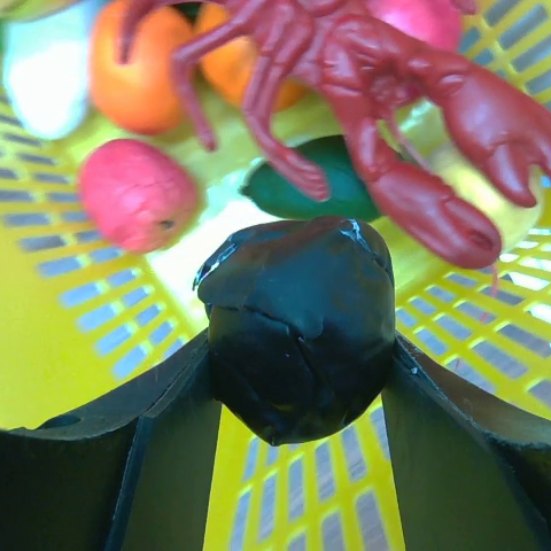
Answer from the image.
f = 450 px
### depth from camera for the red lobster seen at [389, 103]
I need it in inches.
9.1 in

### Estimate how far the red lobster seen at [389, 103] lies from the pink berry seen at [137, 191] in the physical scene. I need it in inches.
5.9 in

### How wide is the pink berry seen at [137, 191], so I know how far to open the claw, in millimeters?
69 mm

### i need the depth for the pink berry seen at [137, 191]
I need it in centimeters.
26.2 cm

